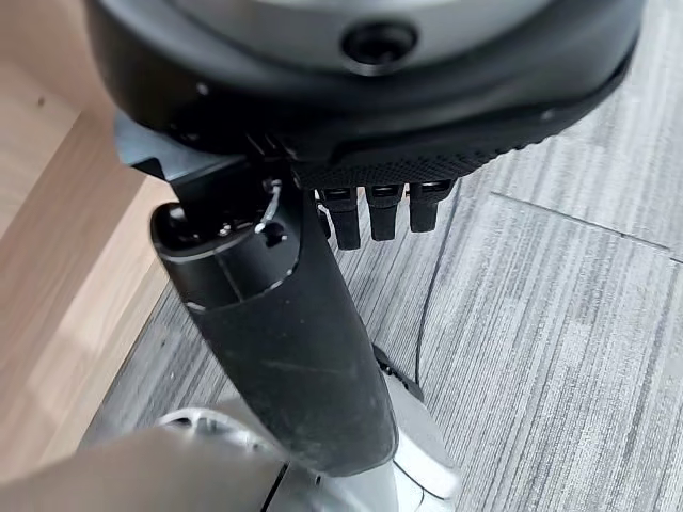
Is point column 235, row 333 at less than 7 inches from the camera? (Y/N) Y
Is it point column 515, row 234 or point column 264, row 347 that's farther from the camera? Point column 515, row 234 is deeper.
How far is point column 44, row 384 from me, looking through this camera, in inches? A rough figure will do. Somewhere near 22 inches.
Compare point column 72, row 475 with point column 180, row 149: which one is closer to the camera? Point column 180, row 149.
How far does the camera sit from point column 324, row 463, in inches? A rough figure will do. 5 inches or so.
